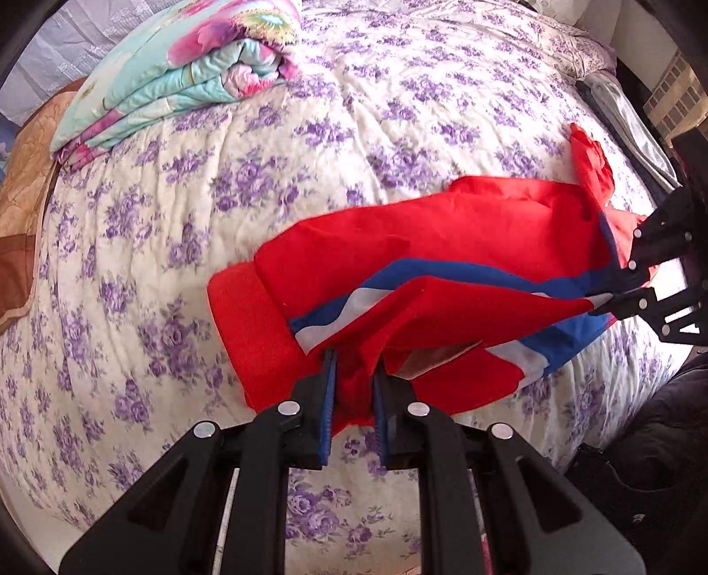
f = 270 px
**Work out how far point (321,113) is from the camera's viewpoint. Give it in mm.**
250 millimetres.

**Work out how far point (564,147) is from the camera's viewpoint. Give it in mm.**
273 millimetres.

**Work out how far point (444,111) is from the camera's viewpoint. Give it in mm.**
276 millimetres.

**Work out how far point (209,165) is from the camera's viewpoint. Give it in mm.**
229 millimetres.

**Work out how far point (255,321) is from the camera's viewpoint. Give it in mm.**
163 millimetres.

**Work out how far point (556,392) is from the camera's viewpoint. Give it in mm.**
189 millimetres.

